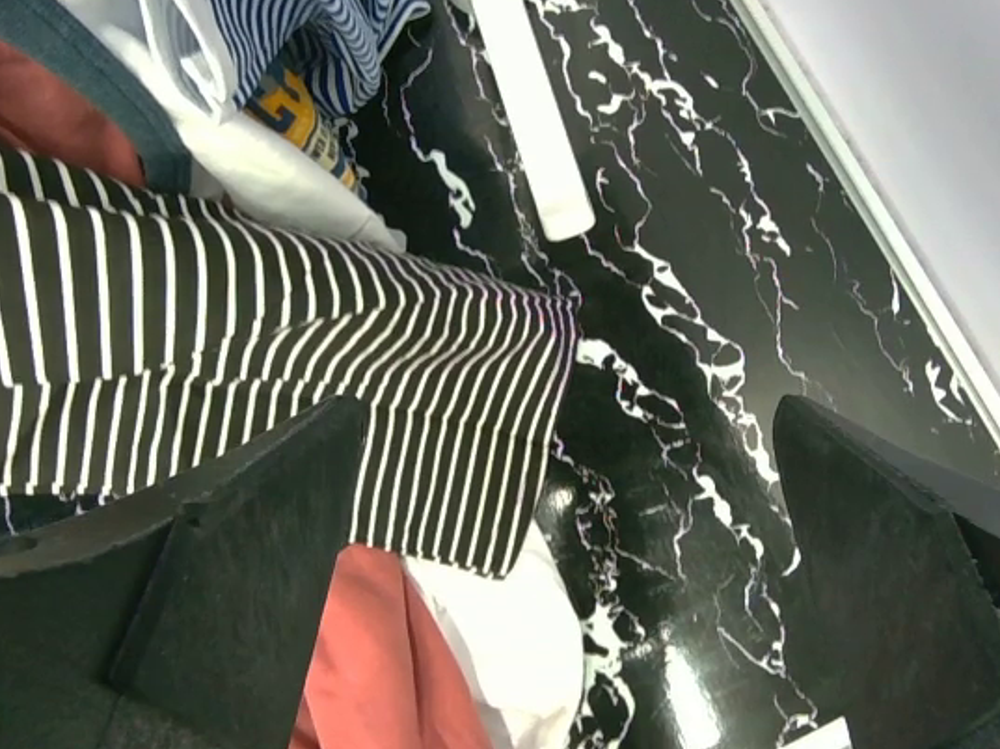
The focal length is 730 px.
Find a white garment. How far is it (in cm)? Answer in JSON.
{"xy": [514, 636], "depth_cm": 38.2}
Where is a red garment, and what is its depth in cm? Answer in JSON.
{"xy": [386, 688], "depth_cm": 34.0}
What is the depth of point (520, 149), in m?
0.42
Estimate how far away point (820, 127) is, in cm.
43.8
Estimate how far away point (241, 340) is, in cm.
27.2
